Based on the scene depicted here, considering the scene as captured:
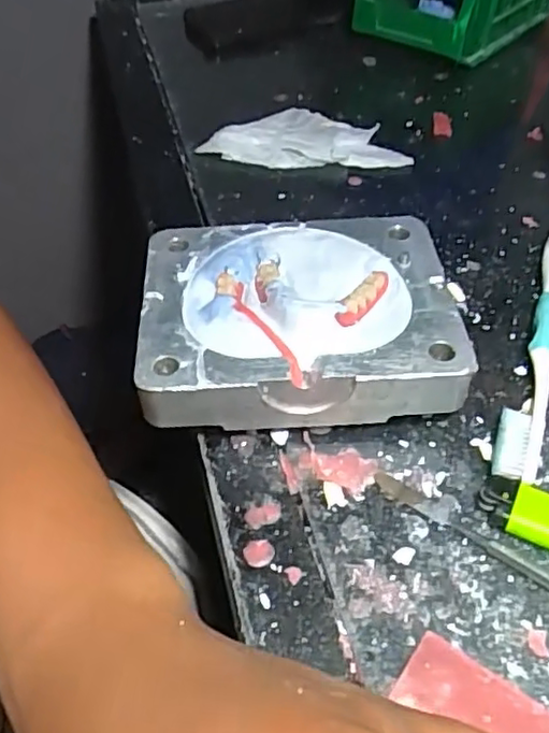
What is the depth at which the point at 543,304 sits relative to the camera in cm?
34.2

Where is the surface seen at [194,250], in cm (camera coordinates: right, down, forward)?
(-3.9, -5.7, 33.4)

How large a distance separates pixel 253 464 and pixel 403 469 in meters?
0.063

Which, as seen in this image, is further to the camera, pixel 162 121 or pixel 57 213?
pixel 57 213

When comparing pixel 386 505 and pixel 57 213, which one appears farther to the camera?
pixel 57 213

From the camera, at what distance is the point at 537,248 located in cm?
38.7

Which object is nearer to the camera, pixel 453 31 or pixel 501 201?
pixel 501 201

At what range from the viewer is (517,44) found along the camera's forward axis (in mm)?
563

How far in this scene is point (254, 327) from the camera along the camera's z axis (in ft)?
0.974

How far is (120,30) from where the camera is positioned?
0.583 meters

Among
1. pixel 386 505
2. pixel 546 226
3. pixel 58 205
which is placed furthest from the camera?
pixel 58 205

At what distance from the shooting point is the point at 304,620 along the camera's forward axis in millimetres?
250

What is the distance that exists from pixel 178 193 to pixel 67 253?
76.6 centimetres

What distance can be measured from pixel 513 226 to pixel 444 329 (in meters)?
0.146

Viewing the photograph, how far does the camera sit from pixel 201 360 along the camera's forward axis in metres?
0.283

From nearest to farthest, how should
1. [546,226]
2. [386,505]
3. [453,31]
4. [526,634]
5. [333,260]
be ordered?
[526,634]
[386,505]
[333,260]
[546,226]
[453,31]

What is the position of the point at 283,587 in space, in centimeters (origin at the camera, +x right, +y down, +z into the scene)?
(0.3, 8.2, 25.8)

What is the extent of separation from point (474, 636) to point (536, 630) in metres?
0.021

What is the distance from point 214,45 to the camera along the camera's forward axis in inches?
22.31

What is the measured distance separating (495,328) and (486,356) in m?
0.021

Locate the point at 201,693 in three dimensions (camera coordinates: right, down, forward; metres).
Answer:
(-0.018, 0.082, 0.174)

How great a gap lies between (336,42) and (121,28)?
0.189 metres

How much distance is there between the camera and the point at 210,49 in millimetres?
572
